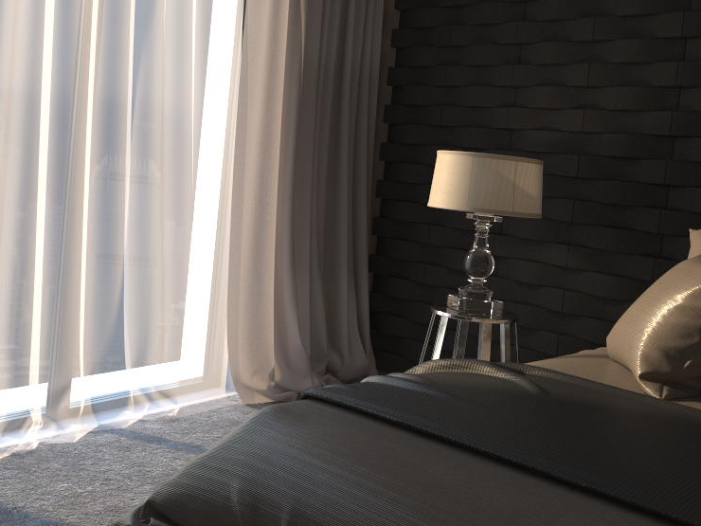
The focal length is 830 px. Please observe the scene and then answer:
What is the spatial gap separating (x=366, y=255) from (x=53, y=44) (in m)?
1.93

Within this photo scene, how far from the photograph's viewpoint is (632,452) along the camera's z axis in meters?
1.59

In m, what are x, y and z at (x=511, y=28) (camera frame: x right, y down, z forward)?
(0.75, -1.09, 3.81)

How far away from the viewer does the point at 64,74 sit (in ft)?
9.91

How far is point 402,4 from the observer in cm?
429

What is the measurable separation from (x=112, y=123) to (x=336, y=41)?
138cm

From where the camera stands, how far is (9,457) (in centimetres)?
302

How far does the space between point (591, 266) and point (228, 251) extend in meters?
1.62

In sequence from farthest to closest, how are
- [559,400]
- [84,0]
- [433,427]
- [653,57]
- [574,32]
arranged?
[574,32], [653,57], [84,0], [559,400], [433,427]

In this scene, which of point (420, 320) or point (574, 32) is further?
point (420, 320)

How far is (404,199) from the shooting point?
14.2ft

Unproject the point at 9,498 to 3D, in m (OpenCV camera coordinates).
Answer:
(-1.05, 0.72, 2.69)

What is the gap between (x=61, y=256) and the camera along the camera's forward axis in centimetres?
311

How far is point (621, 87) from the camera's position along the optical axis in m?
3.41

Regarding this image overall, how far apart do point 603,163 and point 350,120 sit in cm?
139

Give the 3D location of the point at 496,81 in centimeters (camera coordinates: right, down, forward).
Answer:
(69, -86, 389)

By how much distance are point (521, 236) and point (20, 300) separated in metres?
2.10

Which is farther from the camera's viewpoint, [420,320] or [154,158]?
[420,320]

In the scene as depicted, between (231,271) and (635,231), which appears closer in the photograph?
(635,231)

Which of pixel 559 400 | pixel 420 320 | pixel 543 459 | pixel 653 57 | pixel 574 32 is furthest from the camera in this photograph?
pixel 420 320

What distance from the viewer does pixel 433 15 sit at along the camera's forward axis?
4147 millimetres

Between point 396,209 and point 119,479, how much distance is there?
6.59ft

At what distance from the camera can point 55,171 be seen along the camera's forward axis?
10.1 feet
